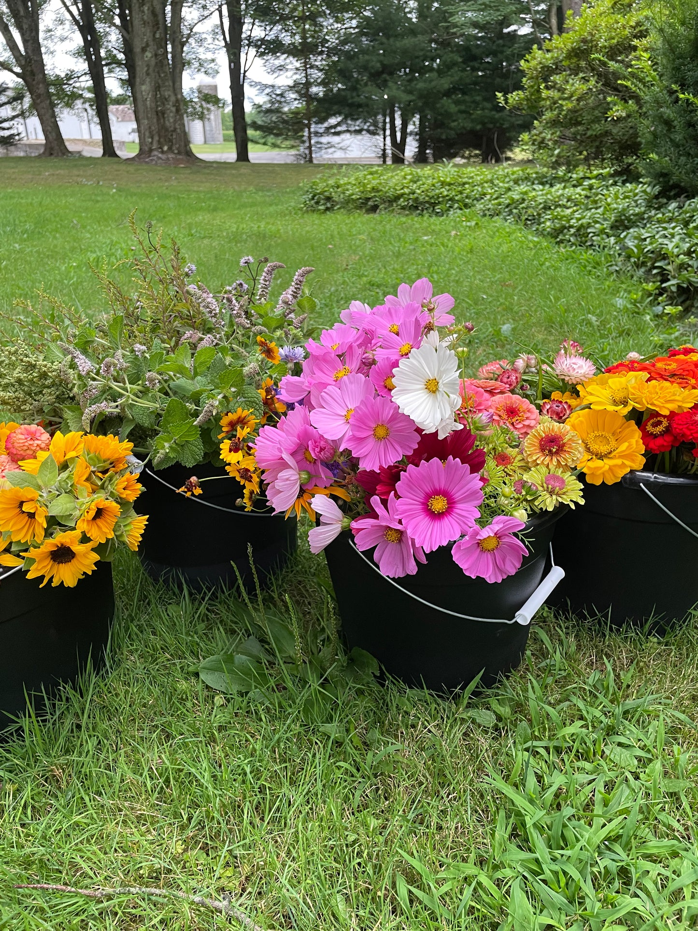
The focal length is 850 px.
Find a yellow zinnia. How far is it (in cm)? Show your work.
Pixel: (607, 445)
Opposite edges: (584, 410), (624, 474)
Apparent size = sqrt((624 - 584)**2 + (474 - 410)**2) = 75 px
Physical size ~ 8.5 cm
Depth = focal length * physical size / apparent size = 850 * 8.5 / 75 = 96.3 cm
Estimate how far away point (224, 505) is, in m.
1.12
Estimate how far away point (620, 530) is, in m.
1.03
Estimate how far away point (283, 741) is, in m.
0.95
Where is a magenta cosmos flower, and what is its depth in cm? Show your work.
Pixel: (438, 501)
Opposite edges: (417, 544), (458, 460)
Apparent size = sqrt((458 - 417)**2 + (544 - 460)**2) = 93 px
Physical size ~ 9.0 cm
Depth = focal length * physical size / apparent size = 850 * 9.0 / 93 = 82.3 cm
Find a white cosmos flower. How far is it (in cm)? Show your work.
Pixel: (428, 385)
Opposite edges: (428, 432), (429, 333)
Apparent size = sqrt((429 - 428)**2 + (432 - 333)**2) = 99 px
Physical size ~ 9.0 cm
Depth = focal length * physical size / apparent size = 850 * 9.0 / 99 = 77.3 cm
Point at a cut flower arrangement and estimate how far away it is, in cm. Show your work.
Pixel: (412, 443)
Opposite edges: (287, 376), (571, 505)
Apparent size = sqrt((571 - 287)**2 + (505 - 376)**2) = 312 px
Physical size ~ 31.8 cm
Depth = focal length * physical size / apparent size = 850 * 31.8 / 312 = 86.6 cm
